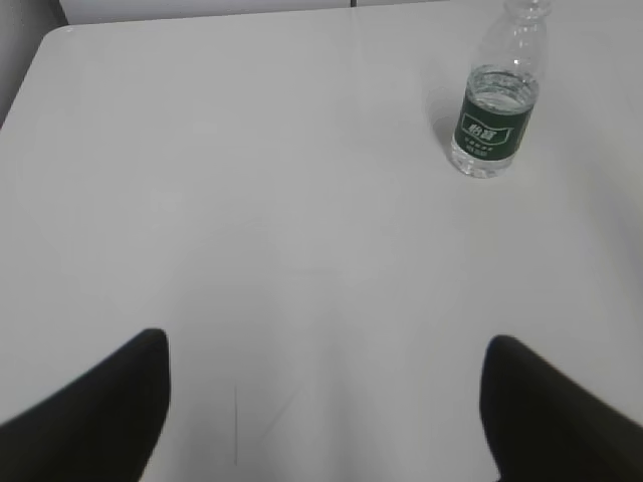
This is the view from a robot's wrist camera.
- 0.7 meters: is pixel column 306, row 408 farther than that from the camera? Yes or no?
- no
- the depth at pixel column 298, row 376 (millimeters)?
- 362 millimeters.
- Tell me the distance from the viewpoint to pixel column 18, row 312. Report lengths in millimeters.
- About 403 millimeters.
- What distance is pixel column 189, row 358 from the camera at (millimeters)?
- About 373 millimeters.
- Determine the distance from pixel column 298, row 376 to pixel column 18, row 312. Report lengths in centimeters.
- Around 23.6 centimeters.
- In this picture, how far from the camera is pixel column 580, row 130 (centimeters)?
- It's 52.8 centimeters away.
